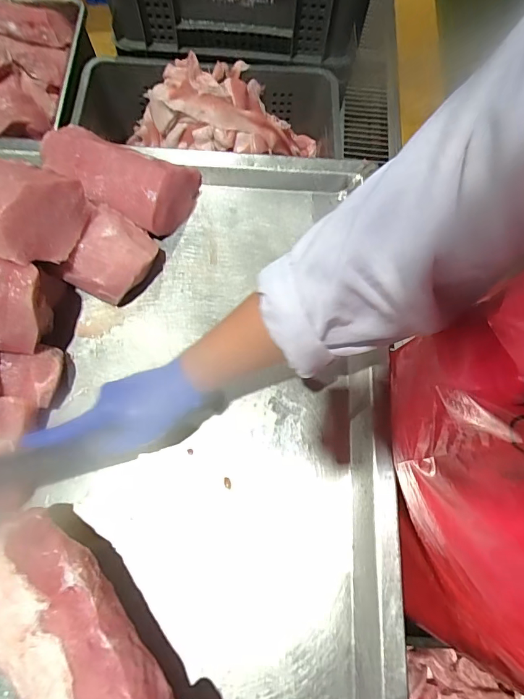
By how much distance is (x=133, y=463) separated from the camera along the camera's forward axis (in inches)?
19.76

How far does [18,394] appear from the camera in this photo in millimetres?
480

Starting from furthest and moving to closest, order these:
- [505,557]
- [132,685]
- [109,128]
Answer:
[109,128] → [132,685] → [505,557]

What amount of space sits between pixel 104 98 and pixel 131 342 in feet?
2.221

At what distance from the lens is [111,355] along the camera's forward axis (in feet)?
1.784

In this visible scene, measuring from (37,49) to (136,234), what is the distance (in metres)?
0.733

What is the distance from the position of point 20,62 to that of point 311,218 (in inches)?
31.61

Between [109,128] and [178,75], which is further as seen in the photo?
[109,128]

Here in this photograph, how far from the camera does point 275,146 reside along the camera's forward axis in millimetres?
838

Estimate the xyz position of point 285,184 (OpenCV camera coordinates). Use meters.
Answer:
(0.035, -0.251, 0.617)

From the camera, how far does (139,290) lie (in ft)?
1.858

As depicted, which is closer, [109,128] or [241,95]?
[241,95]

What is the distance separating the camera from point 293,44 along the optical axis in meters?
0.823

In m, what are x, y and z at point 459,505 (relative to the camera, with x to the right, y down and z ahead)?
(0.140, 0.110, 0.287)

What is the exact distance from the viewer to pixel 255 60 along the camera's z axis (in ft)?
2.722

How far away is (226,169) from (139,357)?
0.312 m

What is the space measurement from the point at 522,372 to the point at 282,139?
762 millimetres

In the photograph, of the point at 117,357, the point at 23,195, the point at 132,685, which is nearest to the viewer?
the point at 132,685

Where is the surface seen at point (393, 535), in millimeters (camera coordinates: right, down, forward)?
(151, 213, 465)

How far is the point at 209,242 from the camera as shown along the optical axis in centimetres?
59.4

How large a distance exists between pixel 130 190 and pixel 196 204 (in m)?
0.101

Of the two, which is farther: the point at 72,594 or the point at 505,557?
the point at 72,594

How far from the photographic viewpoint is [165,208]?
1.845 ft
